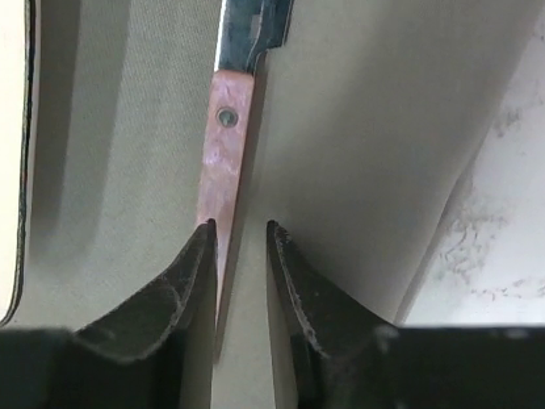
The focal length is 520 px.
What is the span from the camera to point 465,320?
0.18 meters

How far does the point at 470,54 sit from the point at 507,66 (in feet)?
0.04

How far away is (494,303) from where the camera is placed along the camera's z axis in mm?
172

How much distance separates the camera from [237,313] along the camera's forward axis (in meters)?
0.18

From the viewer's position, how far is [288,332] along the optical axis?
79mm

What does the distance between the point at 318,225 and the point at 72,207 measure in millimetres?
81

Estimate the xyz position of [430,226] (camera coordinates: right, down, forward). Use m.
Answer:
(0.048, 0.007, 0.161)

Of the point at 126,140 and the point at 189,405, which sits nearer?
the point at 189,405

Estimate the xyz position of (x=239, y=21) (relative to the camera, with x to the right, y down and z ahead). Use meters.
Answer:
(-0.009, -0.047, 0.130)

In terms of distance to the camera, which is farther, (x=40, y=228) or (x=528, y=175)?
(x=40, y=228)

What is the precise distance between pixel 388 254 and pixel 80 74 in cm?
10.8

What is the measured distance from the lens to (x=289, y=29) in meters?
0.13

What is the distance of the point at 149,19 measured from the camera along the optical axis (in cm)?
13.4

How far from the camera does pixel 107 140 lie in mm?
154

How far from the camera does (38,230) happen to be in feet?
0.58

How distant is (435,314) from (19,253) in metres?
0.13

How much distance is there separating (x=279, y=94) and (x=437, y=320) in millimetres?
96

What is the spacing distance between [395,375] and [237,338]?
0.16 metres

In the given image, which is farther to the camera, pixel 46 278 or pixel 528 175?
pixel 46 278

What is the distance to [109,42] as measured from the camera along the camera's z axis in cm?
13.9

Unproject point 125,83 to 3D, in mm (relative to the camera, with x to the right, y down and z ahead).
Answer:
(-42, -35, 144)

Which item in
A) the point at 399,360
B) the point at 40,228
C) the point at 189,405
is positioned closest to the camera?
the point at 399,360

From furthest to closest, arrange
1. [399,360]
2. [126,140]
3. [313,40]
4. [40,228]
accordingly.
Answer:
[40,228] → [126,140] → [313,40] → [399,360]
